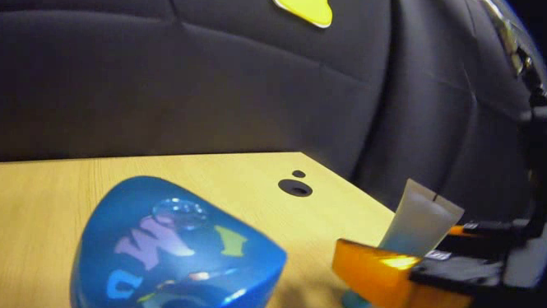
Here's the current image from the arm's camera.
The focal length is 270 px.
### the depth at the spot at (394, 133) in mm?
It's about 634 mm away.

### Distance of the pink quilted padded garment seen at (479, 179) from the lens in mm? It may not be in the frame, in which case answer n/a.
n/a

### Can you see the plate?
No

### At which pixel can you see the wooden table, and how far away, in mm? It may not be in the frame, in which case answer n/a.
(34, 217), 178 mm

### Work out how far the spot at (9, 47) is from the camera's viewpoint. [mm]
The spot at (9, 47) sits about 158 mm away.

